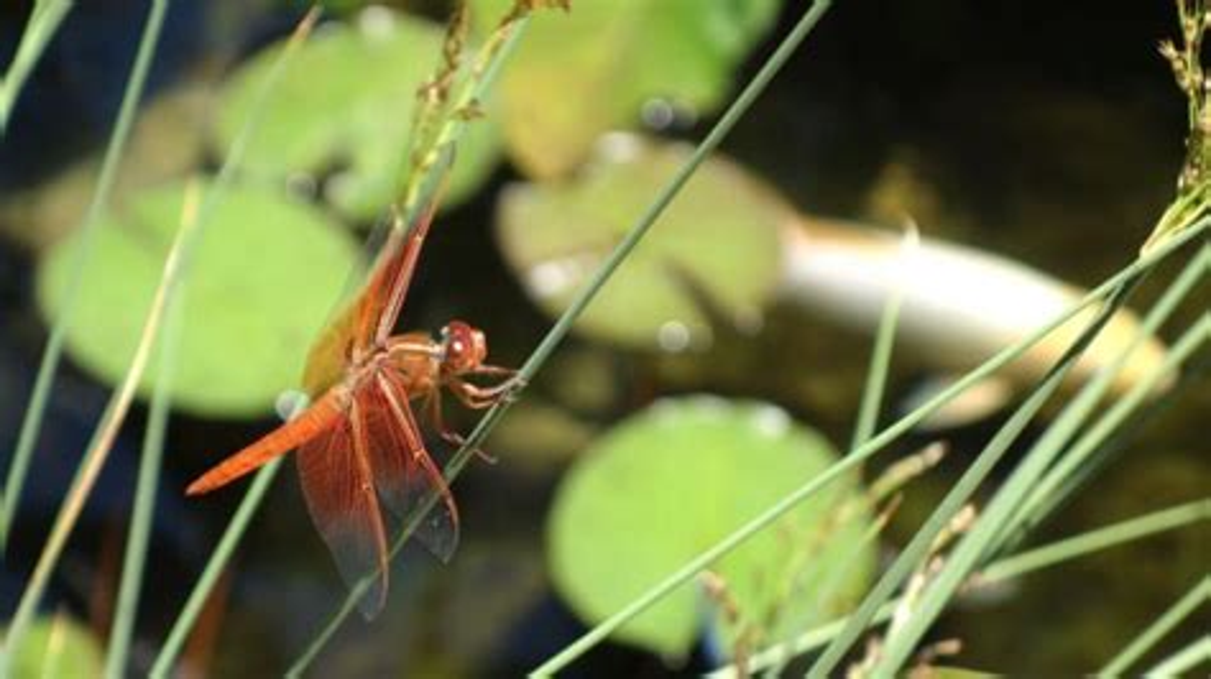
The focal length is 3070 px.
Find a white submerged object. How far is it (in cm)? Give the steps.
Location: (951, 299)
Endpoints: (788, 253), (1161, 361)
Apparent size = √((1161 - 788)² + (361 - 253)²) = 388 px
Actual size ≈ 22.9 cm
Depth = focal length × actual size / apparent size = 3070 × 22.9 / 388 = 181.2 cm
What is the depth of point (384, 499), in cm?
89.5
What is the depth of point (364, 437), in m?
0.883
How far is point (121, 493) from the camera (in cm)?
166.1
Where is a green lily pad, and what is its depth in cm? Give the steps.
Location: (223, 294)
Endpoints: (39, 302), (346, 284)
Apparent size = √((346 - 39)² + (302 - 284)²) = 308 px
Actual size ≈ 16.4 cm
Depth = focal length × actual size / apparent size = 3070 × 16.4 / 308 = 163.5 cm
